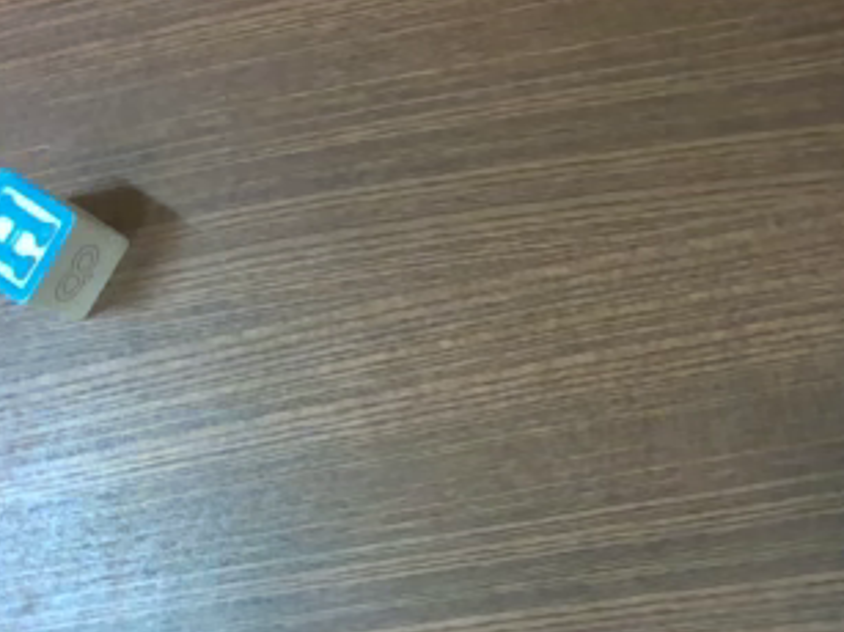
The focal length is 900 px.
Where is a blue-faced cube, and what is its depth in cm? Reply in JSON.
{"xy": [39, 251], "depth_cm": 25.0}
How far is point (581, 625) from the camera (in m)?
0.249
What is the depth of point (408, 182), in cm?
26.9
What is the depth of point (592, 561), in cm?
25.1
